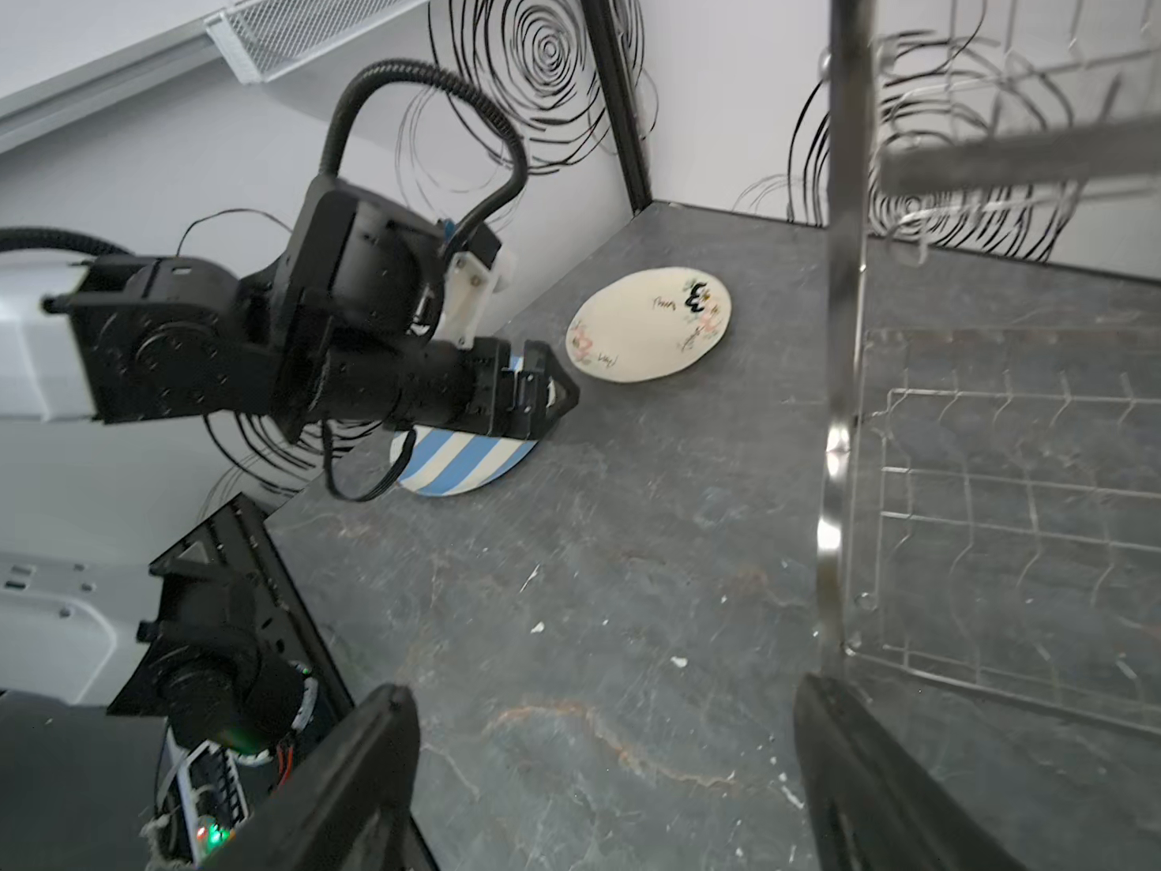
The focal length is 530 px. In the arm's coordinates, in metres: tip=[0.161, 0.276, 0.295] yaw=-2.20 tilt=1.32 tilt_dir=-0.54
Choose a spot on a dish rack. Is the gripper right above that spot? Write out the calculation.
Dish rack: pixel (1114, 535)
Going straight down, the gripper lands: below the picture
Gap right in the picture ≈ 0.264 m
Gap up in the picture ≈ 0.169 m
Picture right, in the arm's axes = (cos(yaw), sin(yaw)) = (cos(-2.20), sin(-2.20)) = (-0.589, -0.808)
Picture up, in the arm's axes = (-sin(yaw), cos(yaw)) = (0.808, -0.589)
Move = gap right × picture right + gap up × picture up = 0.264 × (-0.589, -0.808) + 0.169 × (0.808, -0.589) = (-0.019, -0.313) m
Goal = tip + move = (0.161, 0.276) + (-0.019, -0.313) = (0.142, -0.037) m
Length of the move = √((-0.019)² + (-0.313)²) = 0.314 m
Lined up (within 0.02 m)? 0.314 ≥ 0.02, so no
